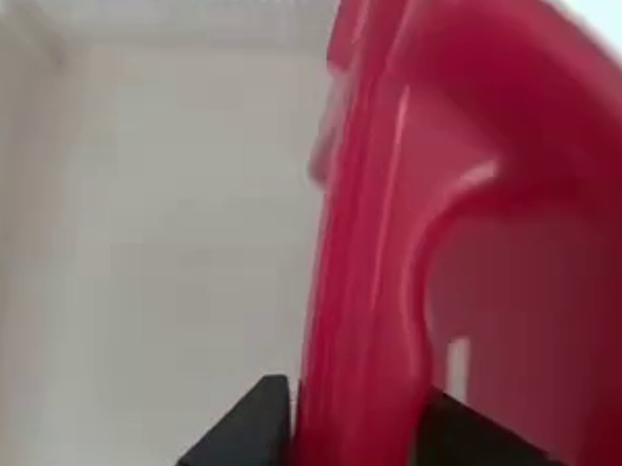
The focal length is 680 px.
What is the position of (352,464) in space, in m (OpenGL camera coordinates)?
(0.005, -0.030, -0.084)

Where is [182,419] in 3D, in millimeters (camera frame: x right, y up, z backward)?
(-35, -50, -177)

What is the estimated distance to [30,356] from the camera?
18.5 cm

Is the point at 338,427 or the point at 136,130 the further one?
the point at 136,130

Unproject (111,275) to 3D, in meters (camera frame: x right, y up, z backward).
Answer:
(-0.057, -0.012, -0.190)

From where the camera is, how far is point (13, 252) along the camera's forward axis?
19.5 centimetres

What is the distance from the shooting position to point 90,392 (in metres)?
0.180

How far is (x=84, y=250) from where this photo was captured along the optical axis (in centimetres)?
19.3

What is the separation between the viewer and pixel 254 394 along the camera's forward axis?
9.7 centimetres

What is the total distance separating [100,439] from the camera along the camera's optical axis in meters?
0.176

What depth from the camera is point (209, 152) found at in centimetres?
20.1

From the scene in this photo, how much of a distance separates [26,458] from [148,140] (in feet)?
0.320

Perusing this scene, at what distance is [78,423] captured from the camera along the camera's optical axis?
0.178 metres

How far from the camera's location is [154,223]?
19.5 centimetres

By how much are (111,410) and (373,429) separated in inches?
4.49

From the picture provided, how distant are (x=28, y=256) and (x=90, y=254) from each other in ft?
0.063

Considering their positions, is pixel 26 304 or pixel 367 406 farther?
pixel 26 304

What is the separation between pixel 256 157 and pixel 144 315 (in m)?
0.057

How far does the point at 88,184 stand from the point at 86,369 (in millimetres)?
55

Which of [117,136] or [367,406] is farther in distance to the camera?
[117,136]
